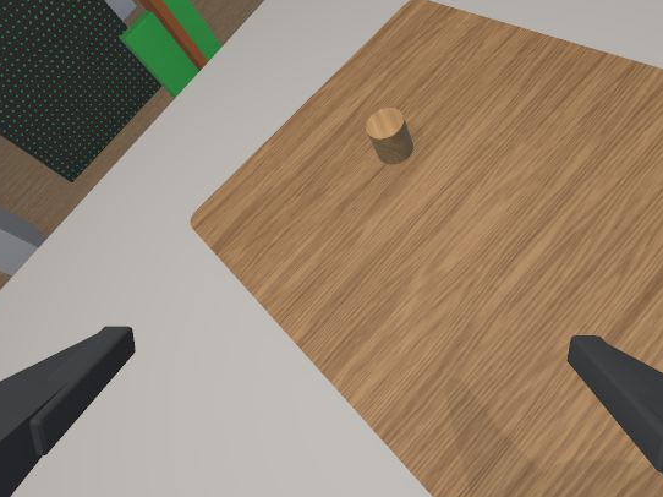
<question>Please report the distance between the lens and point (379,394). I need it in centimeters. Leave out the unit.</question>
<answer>27.8</answer>
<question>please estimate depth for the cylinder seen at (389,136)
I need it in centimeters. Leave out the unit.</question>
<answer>32.4</answer>
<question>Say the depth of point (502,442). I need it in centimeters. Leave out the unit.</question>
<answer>24.3</answer>
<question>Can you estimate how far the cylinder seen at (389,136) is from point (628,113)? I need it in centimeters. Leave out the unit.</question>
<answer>16.1</answer>
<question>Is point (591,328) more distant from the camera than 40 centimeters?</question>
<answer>nope</answer>
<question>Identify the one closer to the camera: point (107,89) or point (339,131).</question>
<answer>point (339,131)</answer>
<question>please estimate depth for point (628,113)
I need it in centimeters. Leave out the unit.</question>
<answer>29.9</answer>
